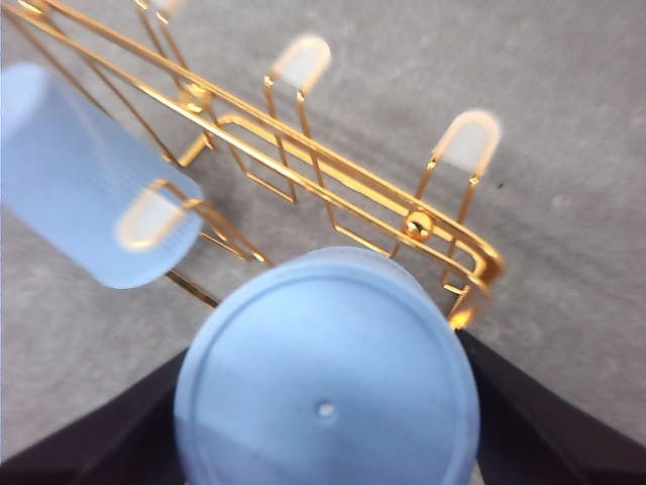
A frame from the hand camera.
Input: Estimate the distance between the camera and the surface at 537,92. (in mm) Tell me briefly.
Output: Roughly 336 mm from the viewpoint.
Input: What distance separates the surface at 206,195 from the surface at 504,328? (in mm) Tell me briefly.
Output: Around 225 mm.
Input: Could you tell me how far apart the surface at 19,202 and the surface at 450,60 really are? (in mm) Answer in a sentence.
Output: It's about 302 mm.
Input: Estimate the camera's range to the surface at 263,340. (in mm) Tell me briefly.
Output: Looks like 86 mm.
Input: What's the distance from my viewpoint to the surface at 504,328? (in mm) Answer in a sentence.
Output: The depth is 284 mm.
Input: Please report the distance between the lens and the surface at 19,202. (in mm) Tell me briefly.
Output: 212 mm.
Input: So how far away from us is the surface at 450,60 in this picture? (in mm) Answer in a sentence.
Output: I'd estimate 355 mm.
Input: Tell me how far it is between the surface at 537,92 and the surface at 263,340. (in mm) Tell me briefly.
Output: About 325 mm.
